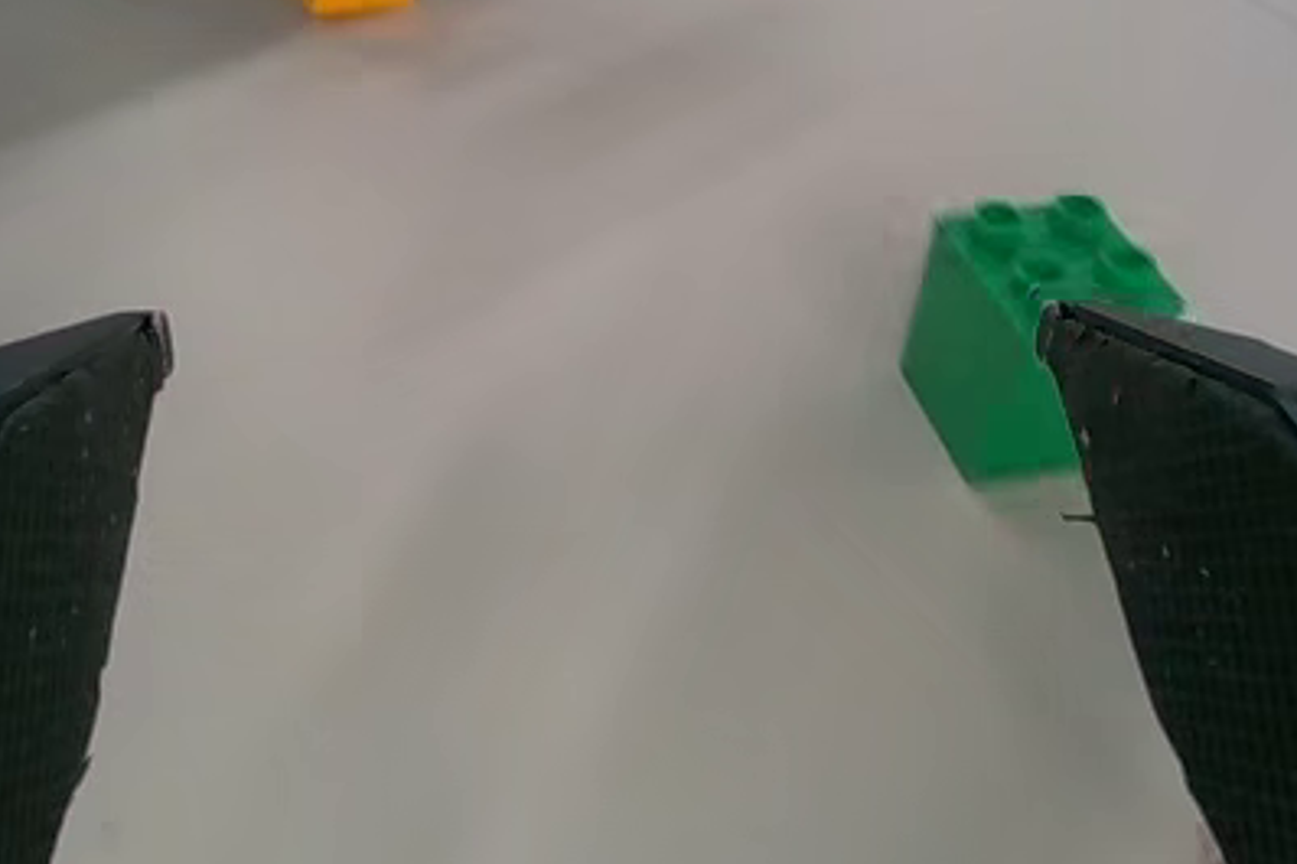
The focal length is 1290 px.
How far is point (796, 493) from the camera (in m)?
0.224
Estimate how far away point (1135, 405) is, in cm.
9.0
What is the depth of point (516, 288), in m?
0.270
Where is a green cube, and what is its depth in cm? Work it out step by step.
Position in the image: (1002, 262)
Edges: (943, 435), (1101, 203)
Span in the image = √((1101 - 943)² + (435 - 203)²) = 281 px
Physical span ≈ 4.9 cm
Distance = focal length · physical span / span in the image = 1290 · 4.9 / 281 = 22.5 cm
